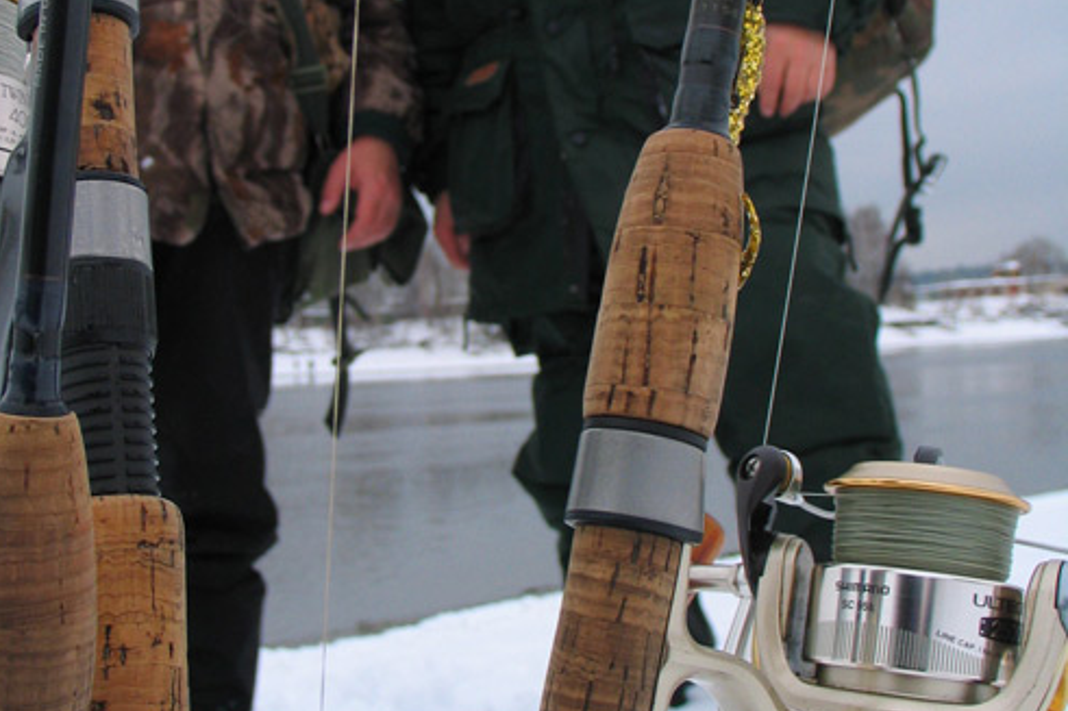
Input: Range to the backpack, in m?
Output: Looks like 2.72 m.
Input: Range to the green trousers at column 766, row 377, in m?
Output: Looks like 2.52 m.
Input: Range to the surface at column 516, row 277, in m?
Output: Looks like 2.86 m.
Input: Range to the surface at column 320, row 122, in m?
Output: Looks like 2.72 m.
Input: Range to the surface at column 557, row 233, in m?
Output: Looks like 2.80 m.
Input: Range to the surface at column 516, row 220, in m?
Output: Looks like 2.85 m.
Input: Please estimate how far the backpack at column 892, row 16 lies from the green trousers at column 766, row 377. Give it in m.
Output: Approximately 0.53 m.
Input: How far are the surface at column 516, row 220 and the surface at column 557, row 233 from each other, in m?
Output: The distance is about 0.07 m.
